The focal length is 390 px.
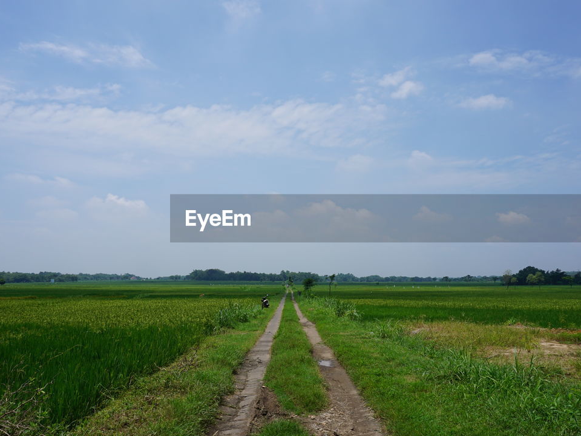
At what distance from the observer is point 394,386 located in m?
8.86

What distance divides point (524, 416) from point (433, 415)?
156 centimetres

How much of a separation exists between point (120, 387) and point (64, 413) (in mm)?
1811

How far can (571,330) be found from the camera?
2186cm

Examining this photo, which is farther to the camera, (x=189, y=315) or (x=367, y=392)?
(x=189, y=315)

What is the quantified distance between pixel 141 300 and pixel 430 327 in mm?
39246

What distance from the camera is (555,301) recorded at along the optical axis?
49239mm

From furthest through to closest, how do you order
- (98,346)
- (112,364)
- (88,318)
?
(88,318), (98,346), (112,364)

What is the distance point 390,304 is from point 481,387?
34.6m

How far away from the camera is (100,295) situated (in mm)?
70767

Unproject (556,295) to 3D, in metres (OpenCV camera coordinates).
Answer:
(50.74, 14.86, 74.24)

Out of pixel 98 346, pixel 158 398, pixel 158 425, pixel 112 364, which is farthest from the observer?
pixel 98 346

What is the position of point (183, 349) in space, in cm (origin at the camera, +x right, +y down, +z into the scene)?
(-367, 452, 1313)

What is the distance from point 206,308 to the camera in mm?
30476

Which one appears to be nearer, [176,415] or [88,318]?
[176,415]

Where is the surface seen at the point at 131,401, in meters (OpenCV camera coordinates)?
(-3.17, 3.66, 7.64)

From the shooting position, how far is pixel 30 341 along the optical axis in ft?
42.1

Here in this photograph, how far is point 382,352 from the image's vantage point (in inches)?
506

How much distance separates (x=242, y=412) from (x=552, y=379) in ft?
24.0

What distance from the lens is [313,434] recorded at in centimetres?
644

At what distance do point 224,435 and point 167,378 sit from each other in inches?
117

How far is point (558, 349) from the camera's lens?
15291 millimetres

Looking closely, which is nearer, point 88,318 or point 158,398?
point 158,398
